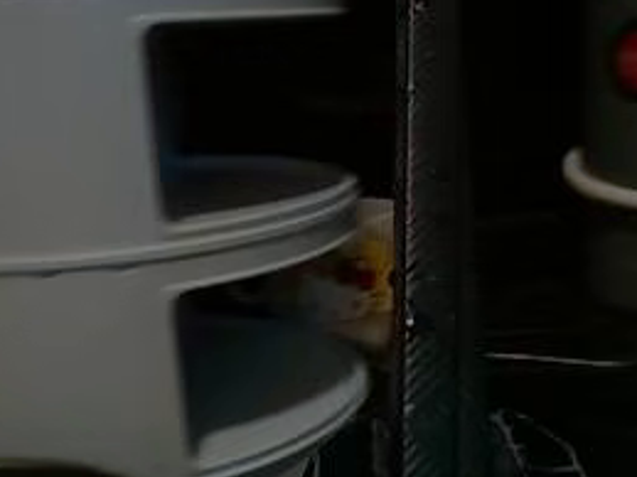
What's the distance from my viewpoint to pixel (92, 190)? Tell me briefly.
15.1 inches or so.
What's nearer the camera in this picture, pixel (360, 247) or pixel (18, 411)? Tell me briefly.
It's pixel (18, 411).
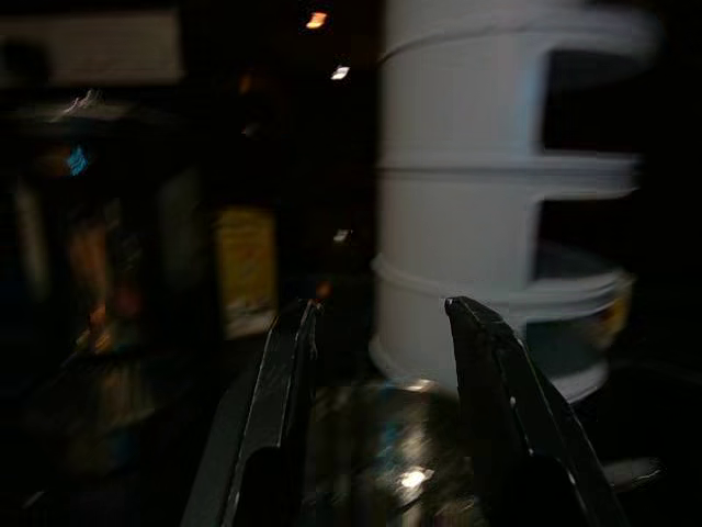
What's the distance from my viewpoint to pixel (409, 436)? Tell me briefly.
10.9 inches or so.
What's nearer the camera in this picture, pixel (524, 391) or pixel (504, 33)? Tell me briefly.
It's pixel (524, 391).
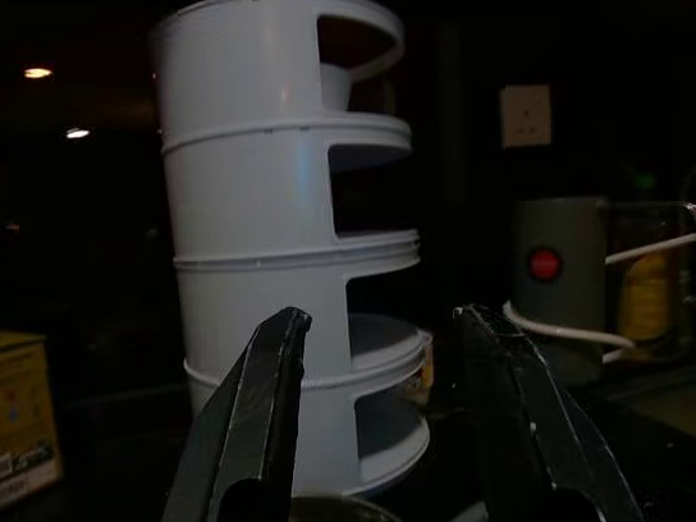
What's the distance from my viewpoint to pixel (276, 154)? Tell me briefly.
15.6 inches or so.
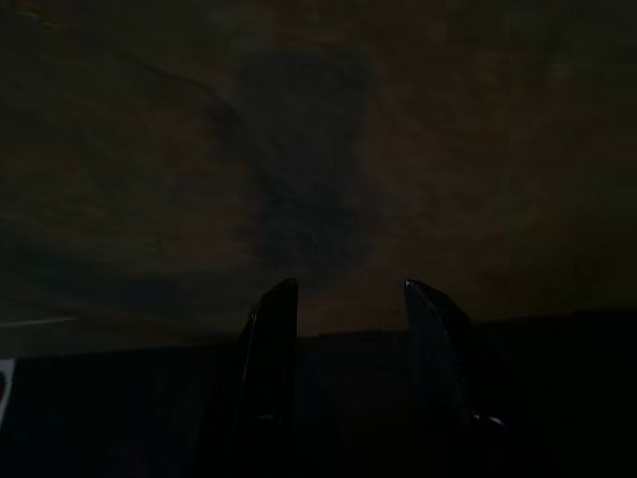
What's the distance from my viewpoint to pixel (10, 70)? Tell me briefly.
5.4 inches or so.
